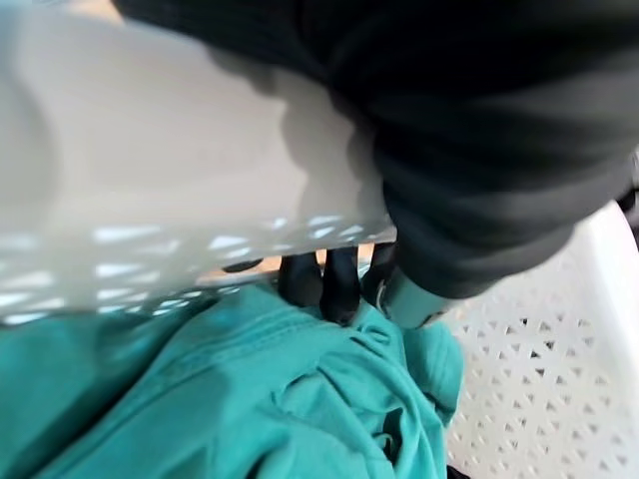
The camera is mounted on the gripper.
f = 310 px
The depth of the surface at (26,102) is 4.3 cm.
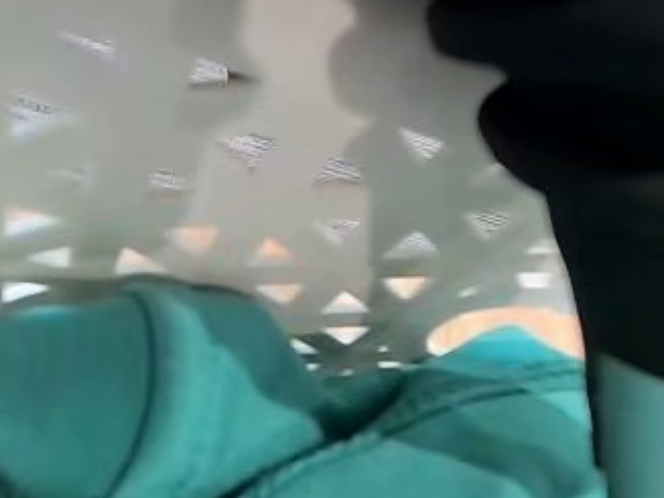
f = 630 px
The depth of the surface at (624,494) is 7.5 cm.
